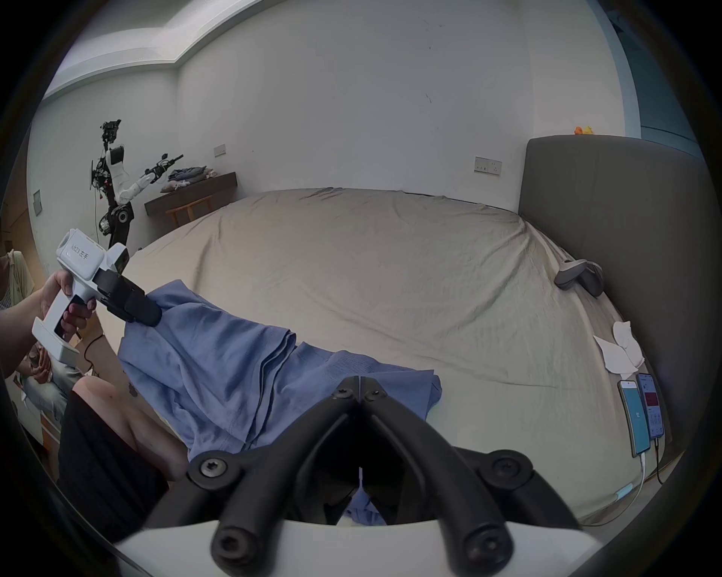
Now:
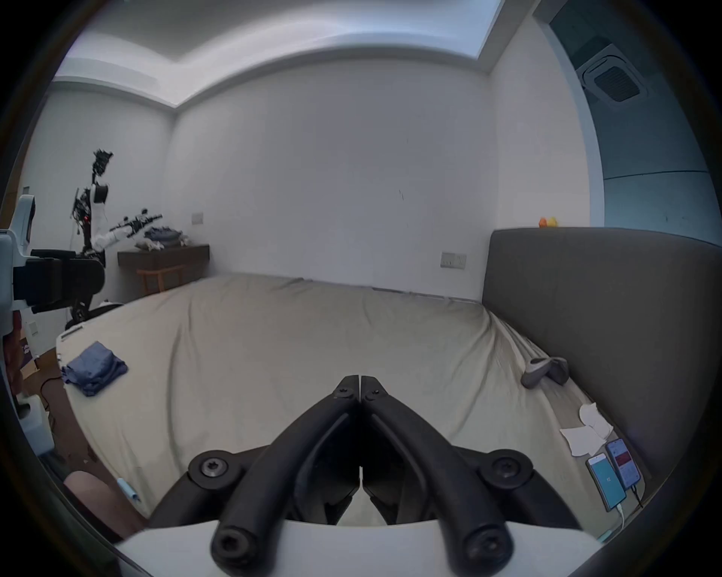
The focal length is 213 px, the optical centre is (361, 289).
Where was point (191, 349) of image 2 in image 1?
[220, 252]
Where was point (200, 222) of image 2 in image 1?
[223, 154]
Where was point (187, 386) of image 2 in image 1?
[214, 278]
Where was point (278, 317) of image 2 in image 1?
[306, 217]
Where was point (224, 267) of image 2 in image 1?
[253, 189]
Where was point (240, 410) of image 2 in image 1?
[262, 287]
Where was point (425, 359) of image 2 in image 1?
[453, 246]
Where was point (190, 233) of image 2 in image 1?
[215, 165]
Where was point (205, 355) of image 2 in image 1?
[233, 253]
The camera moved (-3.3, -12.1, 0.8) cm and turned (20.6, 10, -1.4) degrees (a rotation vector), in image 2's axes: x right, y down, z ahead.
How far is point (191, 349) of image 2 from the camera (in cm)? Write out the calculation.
Match in image 1: (220, 252)
Lens distortion: too large to triangulate
Depth ≈ 51.2 cm
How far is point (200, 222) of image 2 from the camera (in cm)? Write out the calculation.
Match in image 1: (223, 154)
Lens distortion: too large to triangulate
Depth ≈ 154.1 cm
